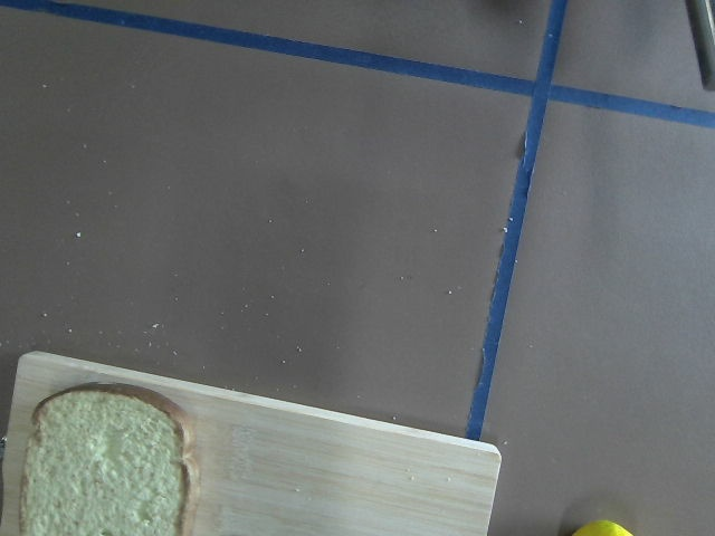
(1) If I drew a straight line from the spot at (x=272, y=359) to the spot at (x=497, y=64), how long would it be (metres)? Tell me briefly.
Solution: My estimate is 0.25 meters.
(2) Estimate the distance from the camera to the spot at (x=167, y=354). Measure in metres. Tell me briefly.
Solution: It's about 0.37 meters away.
(3) Need depth of the spot at (x=272, y=359) from the camera. Measure in metres. Tell me briefly.
Solution: Somewhere near 0.36 meters.
(4) What depth does the camera see the spot at (x=72, y=142) at (metres)? Tell me briefly.
Solution: Depth: 0.37 meters.
